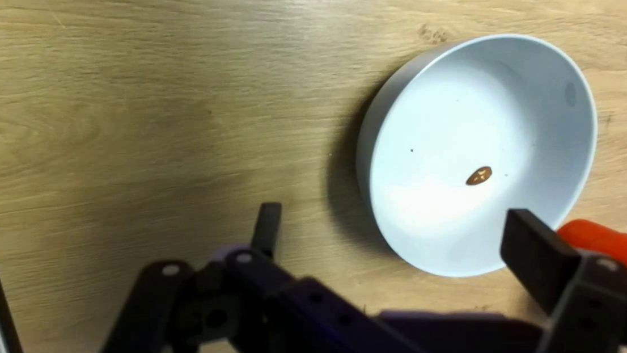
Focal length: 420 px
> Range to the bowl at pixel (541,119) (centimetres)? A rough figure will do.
about 34cm
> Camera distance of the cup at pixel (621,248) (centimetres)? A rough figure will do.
about 38cm
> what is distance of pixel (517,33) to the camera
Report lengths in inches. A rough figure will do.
about 13in
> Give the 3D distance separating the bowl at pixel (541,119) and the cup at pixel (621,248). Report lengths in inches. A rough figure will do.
about 6in
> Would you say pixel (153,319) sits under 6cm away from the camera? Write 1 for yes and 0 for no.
0
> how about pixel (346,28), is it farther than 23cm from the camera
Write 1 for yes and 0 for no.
1
